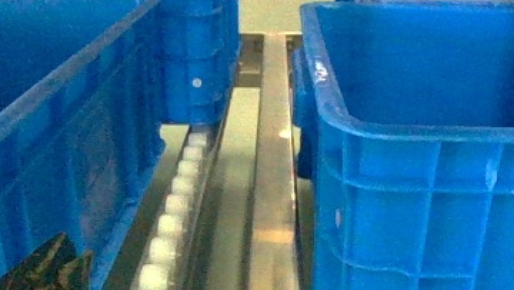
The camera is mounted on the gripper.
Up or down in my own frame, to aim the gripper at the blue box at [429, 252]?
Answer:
Down
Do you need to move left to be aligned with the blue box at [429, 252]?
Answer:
Nope
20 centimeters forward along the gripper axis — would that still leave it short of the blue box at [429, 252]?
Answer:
Nope
